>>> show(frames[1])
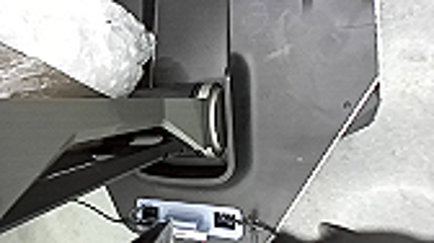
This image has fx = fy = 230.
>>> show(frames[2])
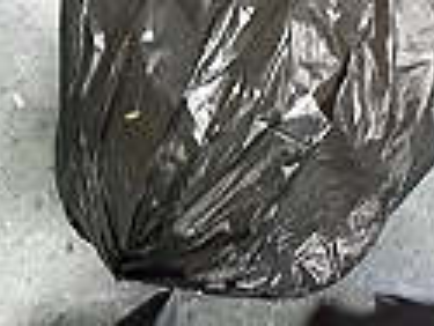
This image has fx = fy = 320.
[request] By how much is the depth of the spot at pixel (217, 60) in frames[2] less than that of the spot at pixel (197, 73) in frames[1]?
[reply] 332 millimetres.
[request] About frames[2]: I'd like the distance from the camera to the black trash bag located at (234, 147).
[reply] 139 millimetres.
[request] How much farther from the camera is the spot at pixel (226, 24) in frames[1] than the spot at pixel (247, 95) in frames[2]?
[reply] 317 millimetres.
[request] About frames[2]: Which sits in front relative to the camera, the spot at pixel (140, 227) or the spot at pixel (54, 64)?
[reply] The spot at pixel (140, 227).
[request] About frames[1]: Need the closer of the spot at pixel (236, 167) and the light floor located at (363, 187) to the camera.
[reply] The spot at pixel (236, 167).
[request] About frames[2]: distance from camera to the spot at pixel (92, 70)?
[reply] 154 millimetres.
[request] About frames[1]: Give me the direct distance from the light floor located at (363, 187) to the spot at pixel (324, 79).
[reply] 412 millimetres.
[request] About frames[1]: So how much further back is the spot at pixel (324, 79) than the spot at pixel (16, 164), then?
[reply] 233 millimetres.
